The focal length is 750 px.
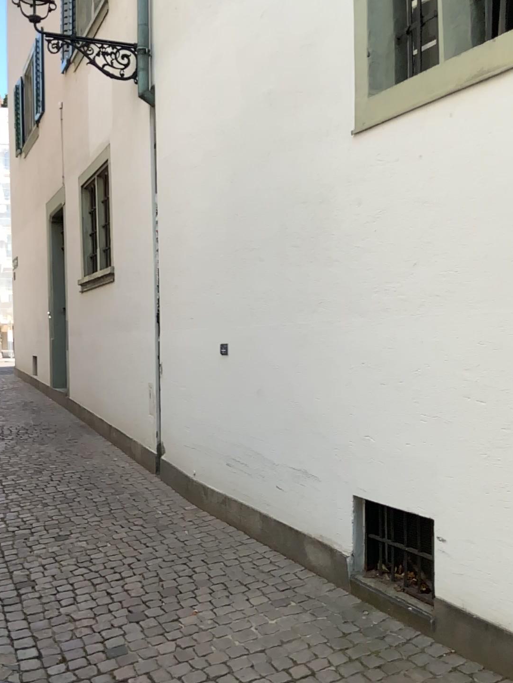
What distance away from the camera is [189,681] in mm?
3076

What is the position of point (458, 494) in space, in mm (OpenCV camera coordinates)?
(853, 647, 3186)

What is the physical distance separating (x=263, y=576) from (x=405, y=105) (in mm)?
2535

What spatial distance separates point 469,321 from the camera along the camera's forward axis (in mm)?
3133

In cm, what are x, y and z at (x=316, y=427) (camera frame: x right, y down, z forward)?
(34, 48, 419)

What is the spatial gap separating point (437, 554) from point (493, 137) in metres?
1.77

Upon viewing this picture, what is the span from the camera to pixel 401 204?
3.52 meters

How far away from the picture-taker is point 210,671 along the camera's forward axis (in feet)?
10.3

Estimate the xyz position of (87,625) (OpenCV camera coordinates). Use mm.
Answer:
(-834, 1399, 3661)

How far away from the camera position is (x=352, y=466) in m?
3.89

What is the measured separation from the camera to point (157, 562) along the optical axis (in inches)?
175

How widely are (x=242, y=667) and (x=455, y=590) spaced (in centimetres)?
96

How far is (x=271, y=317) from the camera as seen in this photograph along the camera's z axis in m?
4.66

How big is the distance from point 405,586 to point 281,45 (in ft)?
10.2

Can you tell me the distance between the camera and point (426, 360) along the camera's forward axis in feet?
11.0

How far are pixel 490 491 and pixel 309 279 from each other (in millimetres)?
1660

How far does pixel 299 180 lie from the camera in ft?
14.1
